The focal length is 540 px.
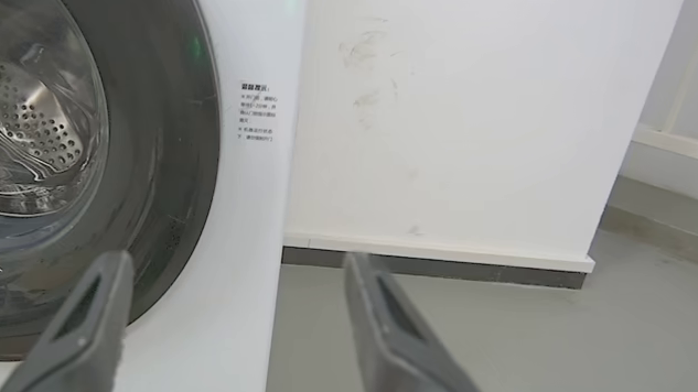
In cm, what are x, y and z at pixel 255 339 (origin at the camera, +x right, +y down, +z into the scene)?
(-9.3, 14.4, 53.3)

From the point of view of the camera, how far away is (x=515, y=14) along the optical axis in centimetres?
102.1

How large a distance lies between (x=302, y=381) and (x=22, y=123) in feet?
1.919

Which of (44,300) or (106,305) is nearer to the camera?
(106,305)

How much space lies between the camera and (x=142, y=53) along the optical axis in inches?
15.06

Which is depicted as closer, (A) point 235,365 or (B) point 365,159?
(A) point 235,365

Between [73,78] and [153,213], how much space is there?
14.2 cm

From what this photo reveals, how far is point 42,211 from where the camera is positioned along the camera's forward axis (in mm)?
499

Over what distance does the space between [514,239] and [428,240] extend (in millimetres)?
170

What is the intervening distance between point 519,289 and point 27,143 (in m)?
1.023

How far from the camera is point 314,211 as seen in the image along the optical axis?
3.735ft

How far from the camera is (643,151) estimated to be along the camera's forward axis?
66.29 inches

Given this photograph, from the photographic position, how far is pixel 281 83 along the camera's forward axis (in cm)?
43.3

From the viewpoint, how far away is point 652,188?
1709 millimetres

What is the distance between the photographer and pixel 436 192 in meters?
1.143

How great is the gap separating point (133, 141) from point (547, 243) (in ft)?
3.237

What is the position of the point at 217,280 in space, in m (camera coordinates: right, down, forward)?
(-0.124, 0.080, 0.501)

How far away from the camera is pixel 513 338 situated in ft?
3.493

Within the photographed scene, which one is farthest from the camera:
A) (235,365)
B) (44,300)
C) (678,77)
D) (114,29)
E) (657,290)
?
(678,77)

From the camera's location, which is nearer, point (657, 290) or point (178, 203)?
point (178, 203)

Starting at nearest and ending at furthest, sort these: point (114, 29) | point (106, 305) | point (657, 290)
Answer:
point (106, 305) < point (114, 29) < point (657, 290)

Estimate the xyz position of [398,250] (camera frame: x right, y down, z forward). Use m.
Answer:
(0.096, 0.114, 1.173)

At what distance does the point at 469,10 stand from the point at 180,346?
2.493ft
